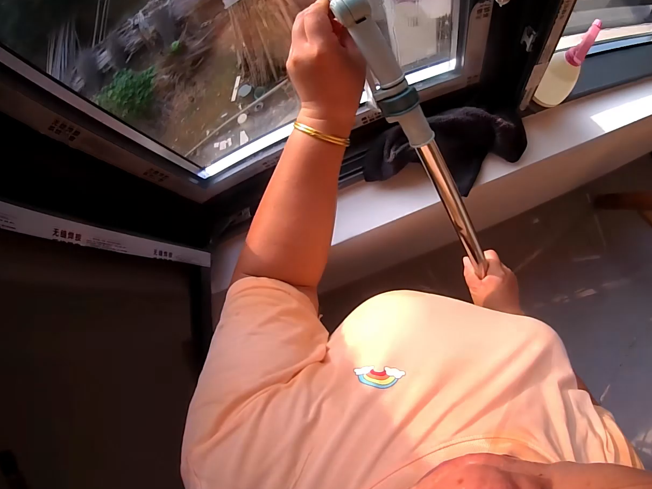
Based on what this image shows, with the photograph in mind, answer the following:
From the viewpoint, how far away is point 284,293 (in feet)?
1.102

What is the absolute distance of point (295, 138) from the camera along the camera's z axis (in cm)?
33.1

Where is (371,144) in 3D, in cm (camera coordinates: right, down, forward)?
(7.4, -16.8, 53.5)

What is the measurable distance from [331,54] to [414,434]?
309 mm

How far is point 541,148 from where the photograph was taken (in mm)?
496

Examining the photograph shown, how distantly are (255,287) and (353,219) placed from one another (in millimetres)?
300

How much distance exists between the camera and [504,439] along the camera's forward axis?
0.168 meters

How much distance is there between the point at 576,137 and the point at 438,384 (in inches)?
22.33

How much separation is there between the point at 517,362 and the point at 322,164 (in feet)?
0.883

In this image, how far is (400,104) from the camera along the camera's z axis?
296mm

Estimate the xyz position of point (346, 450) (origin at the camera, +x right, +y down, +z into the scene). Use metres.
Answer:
(0.009, 0.130, 0.180)

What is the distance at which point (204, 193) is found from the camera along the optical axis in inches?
22.31

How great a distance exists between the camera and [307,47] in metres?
0.261

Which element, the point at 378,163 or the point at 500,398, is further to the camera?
the point at 378,163

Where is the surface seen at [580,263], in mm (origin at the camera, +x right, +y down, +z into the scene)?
(1492, 138, 1524)

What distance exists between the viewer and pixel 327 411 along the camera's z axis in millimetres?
207

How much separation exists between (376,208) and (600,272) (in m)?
1.751

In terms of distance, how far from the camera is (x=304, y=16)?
0.253m

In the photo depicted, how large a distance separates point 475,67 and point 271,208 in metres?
0.394
